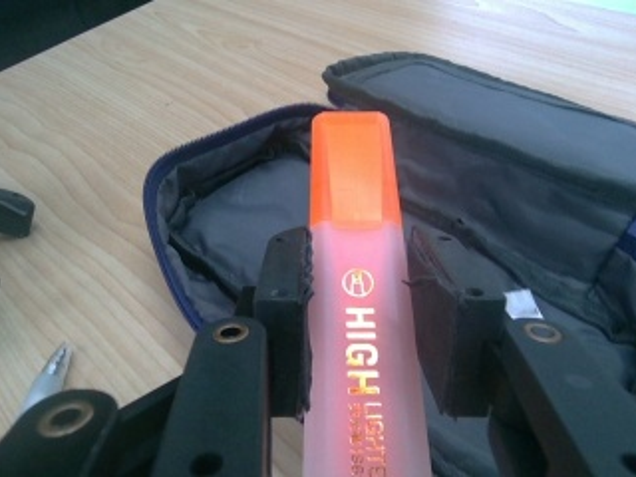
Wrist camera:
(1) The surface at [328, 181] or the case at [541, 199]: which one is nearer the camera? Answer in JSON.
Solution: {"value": "surface at [328, 181]"}
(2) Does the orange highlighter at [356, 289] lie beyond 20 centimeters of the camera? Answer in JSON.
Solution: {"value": false}
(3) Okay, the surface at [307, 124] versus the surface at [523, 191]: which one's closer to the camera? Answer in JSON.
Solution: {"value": "surface at [523, 191]"}
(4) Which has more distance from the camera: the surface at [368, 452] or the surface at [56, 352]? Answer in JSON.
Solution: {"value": "surface at [56, 352]"}
